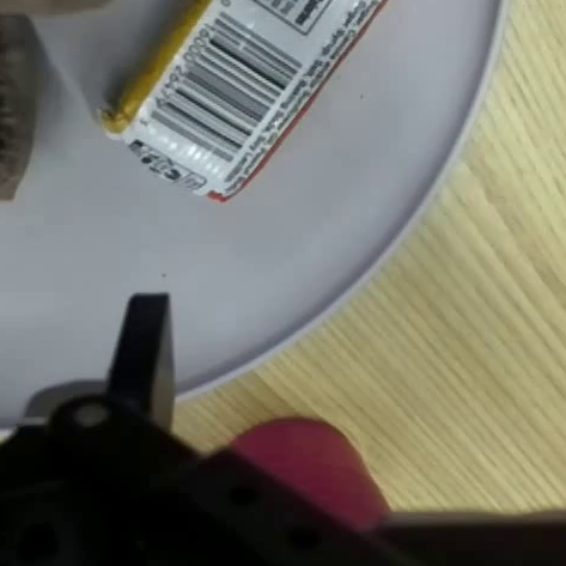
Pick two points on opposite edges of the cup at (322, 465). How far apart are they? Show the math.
True size ≈ 5.2 cm
Edge pixels: (255, 425), (386, 504)
Size in pixels = √((386 − 255)² + (504 − 425)²) = 153 px
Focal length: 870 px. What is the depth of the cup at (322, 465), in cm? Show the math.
Depth = focal length × true size ÷ size in pixels = 870 × 5.2 ÷ 153 = 29.6 cm
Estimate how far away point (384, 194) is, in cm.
26.5
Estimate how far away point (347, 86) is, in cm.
25.3
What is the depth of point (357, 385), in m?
0.308
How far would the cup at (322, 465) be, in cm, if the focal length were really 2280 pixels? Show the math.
Depth = focal length × true size ÷ size in pixels = 2280 × 5.2 ÷ 153 = 77.5 cm
